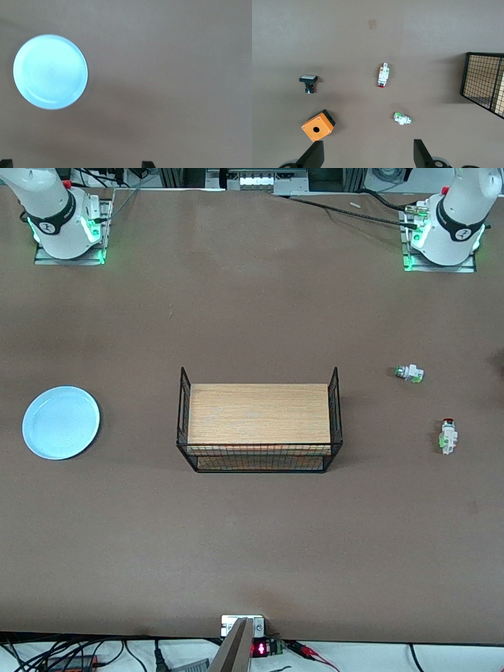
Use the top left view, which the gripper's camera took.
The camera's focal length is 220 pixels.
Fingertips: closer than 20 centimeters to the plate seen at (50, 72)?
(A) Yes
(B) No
B
